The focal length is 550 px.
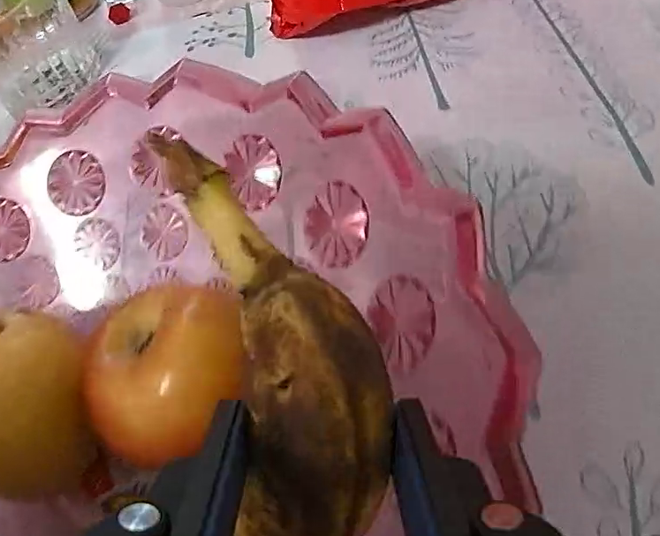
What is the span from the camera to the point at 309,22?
11.35 inches

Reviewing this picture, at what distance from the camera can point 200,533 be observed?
0.07 metres

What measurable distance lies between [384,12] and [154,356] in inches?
10.10

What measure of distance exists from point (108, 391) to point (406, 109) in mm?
192

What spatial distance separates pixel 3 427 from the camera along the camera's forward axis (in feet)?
0.49

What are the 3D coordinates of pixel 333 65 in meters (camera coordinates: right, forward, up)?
(0.002, 0.289, 0.114)

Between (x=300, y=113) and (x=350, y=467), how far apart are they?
12.2cm

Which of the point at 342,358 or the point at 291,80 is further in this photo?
the point at 291,80

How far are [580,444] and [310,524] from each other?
0.11 meters

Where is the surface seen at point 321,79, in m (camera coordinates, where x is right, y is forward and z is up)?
(-0.005, 0.285, 0.104)

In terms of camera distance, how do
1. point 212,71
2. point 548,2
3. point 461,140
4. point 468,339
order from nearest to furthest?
1. point 468,339
2. point 212,71
3. point 461,140
4. point 548,2

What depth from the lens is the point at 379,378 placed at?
115 mm

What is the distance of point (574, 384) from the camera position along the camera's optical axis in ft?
0.60

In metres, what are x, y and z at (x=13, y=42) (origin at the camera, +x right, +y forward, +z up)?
(-0.194, 0.270, 0.140)

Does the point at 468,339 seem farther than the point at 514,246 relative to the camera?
No

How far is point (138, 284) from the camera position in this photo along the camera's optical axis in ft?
0.74

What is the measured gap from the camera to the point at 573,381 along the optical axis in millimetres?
182

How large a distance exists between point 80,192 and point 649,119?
0.28 m

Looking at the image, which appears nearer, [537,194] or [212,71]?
[212,71]

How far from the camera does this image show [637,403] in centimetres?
17.3

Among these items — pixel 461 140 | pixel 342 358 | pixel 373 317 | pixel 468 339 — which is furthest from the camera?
pixel 461 140

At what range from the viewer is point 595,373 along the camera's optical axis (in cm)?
18.2

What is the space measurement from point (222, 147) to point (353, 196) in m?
0.06
